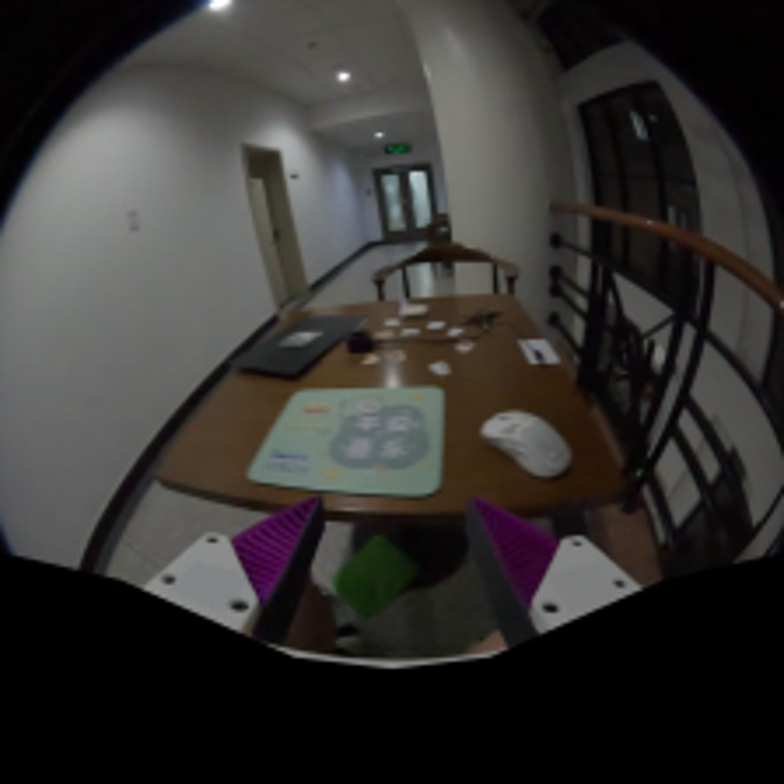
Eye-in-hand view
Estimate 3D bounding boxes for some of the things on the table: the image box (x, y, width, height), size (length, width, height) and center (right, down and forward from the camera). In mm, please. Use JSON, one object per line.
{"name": "white computer mouse", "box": [480, 413, 90, 67], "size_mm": [112, 53, 39], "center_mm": [163, 63, 344]}

